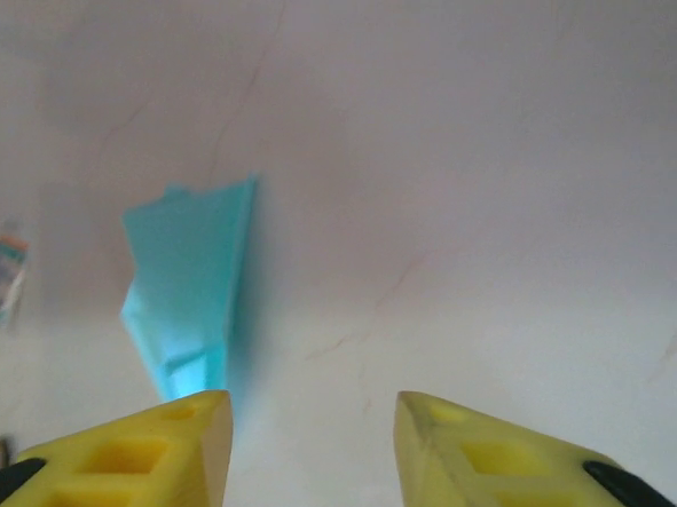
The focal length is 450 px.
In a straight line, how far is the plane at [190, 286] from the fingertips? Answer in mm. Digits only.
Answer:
199
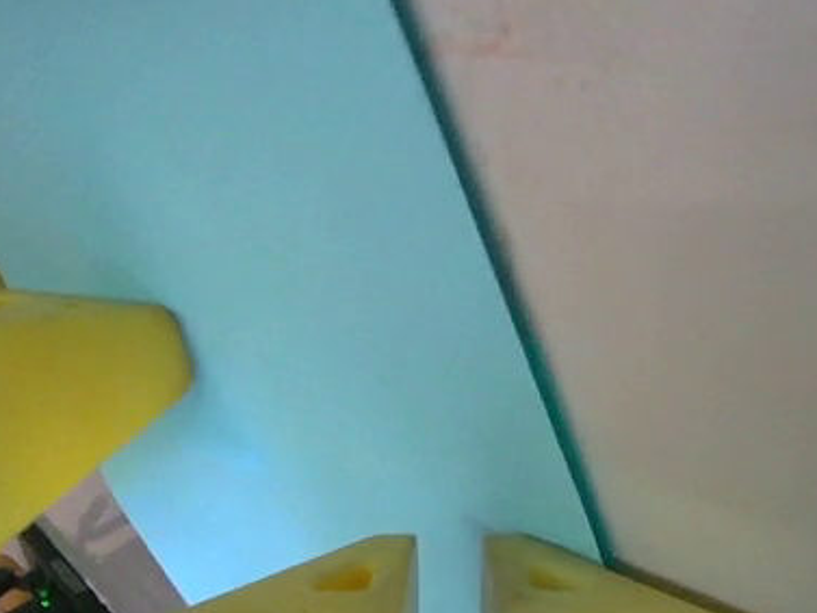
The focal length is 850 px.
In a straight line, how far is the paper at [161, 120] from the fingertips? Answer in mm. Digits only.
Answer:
67
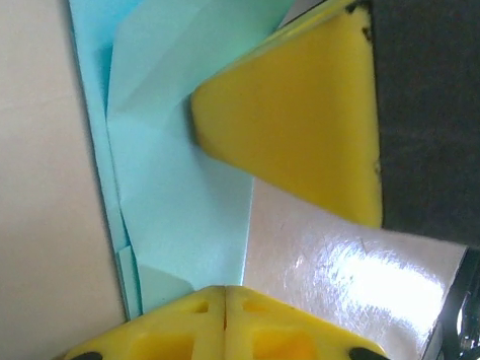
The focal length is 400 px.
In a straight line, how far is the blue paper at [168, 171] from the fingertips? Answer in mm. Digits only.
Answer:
36
